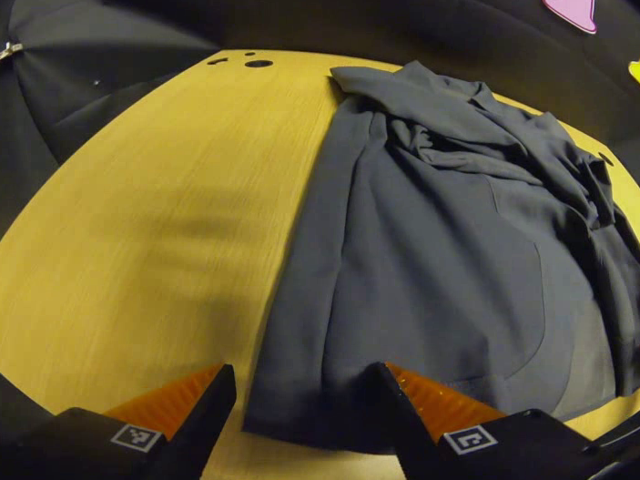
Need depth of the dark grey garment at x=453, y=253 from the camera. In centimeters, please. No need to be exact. 19 cm, roughly.
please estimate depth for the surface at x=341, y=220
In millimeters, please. Around 207 mm.
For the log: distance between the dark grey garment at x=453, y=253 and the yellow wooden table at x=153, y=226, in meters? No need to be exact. My estimate is 0.23 m.
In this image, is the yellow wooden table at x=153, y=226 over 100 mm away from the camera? yes
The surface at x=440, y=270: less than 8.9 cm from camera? no
